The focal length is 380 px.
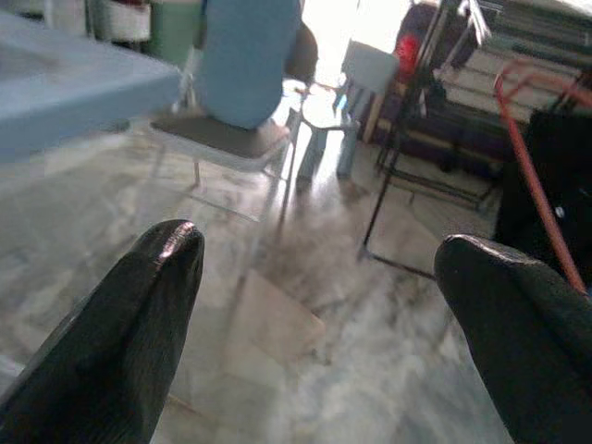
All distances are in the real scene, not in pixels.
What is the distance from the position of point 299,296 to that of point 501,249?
1.15m

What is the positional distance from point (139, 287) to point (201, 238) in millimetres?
32

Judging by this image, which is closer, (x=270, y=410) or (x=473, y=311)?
(x=473, y=311)

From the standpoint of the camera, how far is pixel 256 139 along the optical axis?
113.3 centimetres

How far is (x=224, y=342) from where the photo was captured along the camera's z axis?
1011mm

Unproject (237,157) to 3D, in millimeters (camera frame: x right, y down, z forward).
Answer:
(-171, -165, 1014)

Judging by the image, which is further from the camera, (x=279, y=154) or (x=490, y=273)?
(x=279, y=154)

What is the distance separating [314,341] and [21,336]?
742 mm

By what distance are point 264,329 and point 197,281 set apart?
3.343 feet

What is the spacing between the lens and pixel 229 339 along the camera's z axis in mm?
1022

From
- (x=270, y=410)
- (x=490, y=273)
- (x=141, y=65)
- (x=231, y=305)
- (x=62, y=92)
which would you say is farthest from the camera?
(x=231, y=305)

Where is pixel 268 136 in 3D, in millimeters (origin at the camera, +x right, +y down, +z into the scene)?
(-100, -255, 1165)

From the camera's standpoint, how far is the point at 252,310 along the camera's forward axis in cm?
112.0

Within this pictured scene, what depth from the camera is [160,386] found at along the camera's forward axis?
0.246ft

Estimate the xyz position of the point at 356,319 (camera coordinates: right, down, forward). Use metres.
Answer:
(0.173, 0.314, 1.178)

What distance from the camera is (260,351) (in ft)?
3.32

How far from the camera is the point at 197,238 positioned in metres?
0.10

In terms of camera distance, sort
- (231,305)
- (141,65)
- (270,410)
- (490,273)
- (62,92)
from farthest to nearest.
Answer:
1. (231,305)
2. (270,410)
3. (141,65)
4. (62,92)
5. (490,273)

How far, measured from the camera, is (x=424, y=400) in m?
1.00

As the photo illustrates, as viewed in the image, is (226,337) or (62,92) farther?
(226,337)

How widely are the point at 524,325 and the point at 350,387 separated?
100.8 centimetres

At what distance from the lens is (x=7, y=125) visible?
33.6 cm

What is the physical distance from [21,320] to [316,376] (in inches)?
30.07
